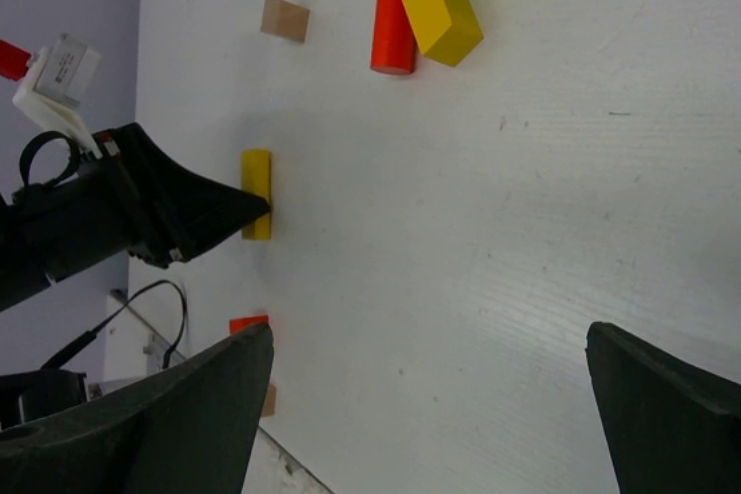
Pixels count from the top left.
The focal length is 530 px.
Q: Is the gripper located right or left of the red cylinder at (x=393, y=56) in the camera view?
A: right
Q: Quick check: if the gripper pushes 30 cm straight ahead, do the fingertips stop short of the long yellow block at (x=437, y=4)?
A: no
Q: If the long yellow block at (x=437, y=4) marks the destination, how far should the red cylinder at (x=393, y=56) travel left/right, up/down and forward/back as the camera sees it? Measure in centimeters.
A: right by 2.5 cm, up by 1.3 cm and back by 3.4 cm
